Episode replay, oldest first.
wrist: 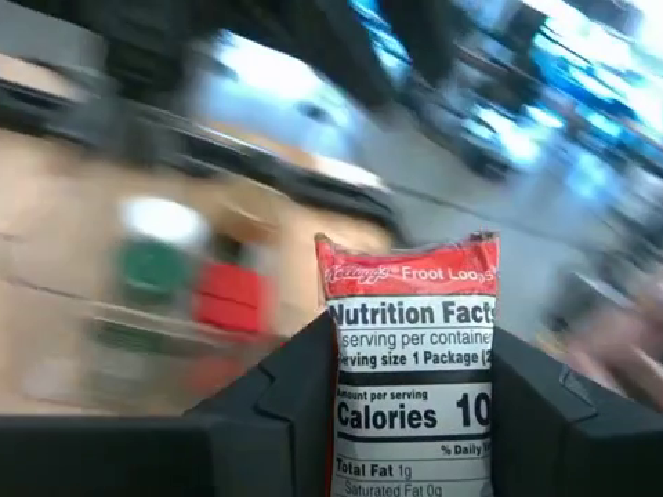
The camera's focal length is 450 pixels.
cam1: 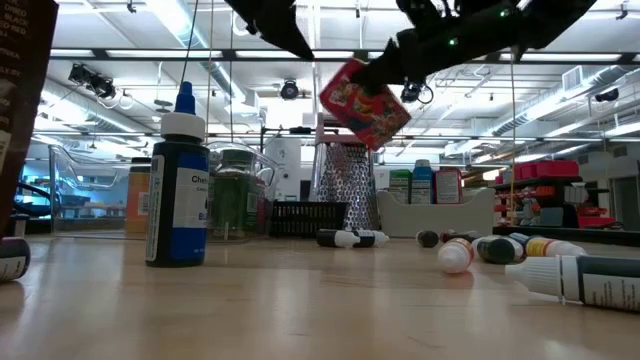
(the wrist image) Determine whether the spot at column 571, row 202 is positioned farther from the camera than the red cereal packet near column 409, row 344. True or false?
True

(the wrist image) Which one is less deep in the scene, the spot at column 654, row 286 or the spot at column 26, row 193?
The spot at column 654, row 286

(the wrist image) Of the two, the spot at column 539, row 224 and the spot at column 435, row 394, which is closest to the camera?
The spot at column 435, row 394

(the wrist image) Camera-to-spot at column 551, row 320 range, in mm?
2549 millimetres

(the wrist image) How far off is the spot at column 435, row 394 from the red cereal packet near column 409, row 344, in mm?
10 millimetres

